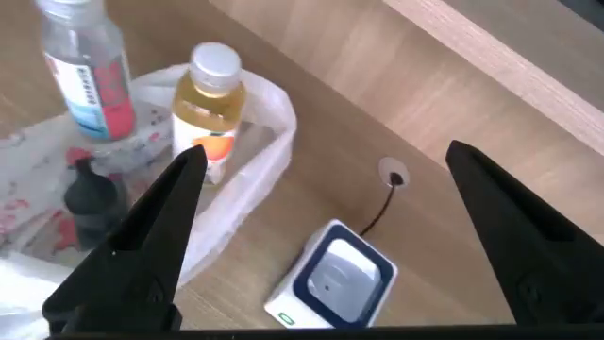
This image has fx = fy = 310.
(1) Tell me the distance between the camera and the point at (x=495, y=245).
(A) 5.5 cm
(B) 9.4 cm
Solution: B
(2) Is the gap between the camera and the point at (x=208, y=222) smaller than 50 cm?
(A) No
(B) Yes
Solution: B
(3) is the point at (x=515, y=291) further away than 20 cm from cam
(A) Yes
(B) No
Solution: B
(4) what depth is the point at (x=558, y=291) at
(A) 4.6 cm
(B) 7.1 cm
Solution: B
